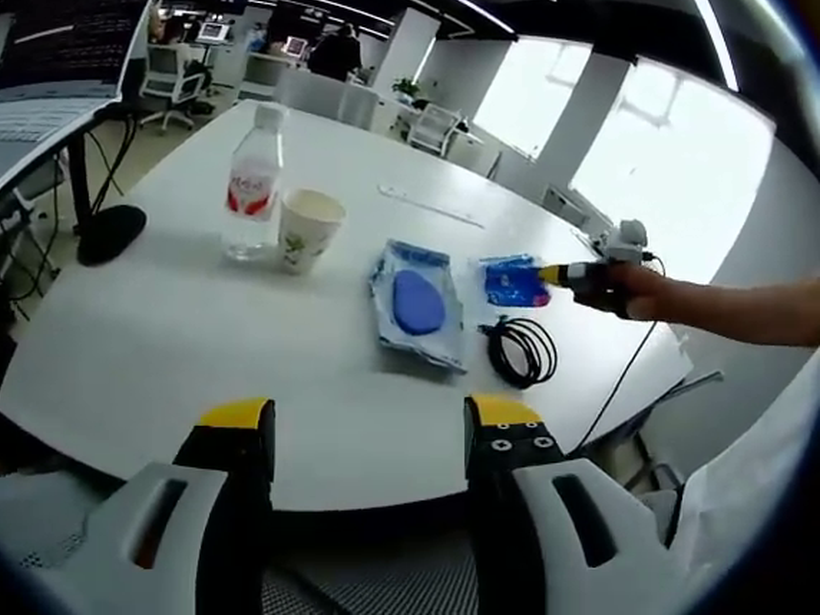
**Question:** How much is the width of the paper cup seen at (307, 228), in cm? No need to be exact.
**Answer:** About 6 centimetres, judging by the image.

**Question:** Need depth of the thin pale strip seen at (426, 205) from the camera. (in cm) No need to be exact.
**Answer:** Somewhere near 69 centimetres.

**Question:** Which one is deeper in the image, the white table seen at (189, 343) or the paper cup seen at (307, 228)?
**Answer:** The paper cup is further.

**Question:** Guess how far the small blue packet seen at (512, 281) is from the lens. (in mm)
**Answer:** Looks like 452 millimetres.

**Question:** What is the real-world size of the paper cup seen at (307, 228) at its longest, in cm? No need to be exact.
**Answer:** Looks like 9 centimetres.

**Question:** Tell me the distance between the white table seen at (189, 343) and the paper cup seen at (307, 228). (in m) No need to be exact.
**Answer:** Straight line: 0.16 metres.

